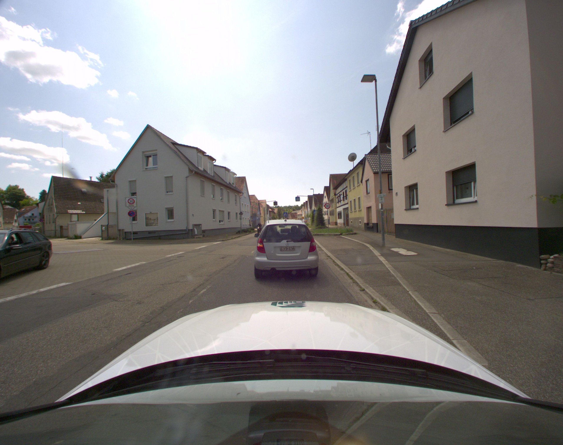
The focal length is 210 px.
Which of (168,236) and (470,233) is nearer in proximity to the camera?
(470,233)

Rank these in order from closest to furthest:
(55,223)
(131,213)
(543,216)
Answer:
(543,216)
(131,213)
(55,223)

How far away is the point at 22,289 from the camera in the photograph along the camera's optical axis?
508 centimetres

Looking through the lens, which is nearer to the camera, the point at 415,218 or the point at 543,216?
the point at 543,216

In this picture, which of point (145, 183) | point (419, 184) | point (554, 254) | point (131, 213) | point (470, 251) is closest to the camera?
point (554, 254)

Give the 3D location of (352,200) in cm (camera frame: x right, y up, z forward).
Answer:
(877, 267, 2759)

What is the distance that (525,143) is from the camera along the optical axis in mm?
5140

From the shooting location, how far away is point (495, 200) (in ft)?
19.7

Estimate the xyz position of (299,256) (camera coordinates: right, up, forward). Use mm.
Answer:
(372, -921, 5496)

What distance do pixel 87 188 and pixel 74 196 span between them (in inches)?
108

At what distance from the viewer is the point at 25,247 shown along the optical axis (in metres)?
6.09

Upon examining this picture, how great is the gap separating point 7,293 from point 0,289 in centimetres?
52

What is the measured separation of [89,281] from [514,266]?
1106cm

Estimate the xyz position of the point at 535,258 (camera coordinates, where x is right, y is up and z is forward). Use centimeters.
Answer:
(590, -86, 497)

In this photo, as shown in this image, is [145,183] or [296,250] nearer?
[296,250]

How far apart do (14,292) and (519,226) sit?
12.5m

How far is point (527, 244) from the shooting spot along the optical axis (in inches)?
204

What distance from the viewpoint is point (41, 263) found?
23.5 feet

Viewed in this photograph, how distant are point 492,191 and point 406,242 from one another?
5.04 m

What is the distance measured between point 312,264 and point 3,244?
8.94 m

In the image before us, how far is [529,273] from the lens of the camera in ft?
15.1

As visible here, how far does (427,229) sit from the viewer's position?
961 cm

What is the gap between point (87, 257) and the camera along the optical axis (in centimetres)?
989
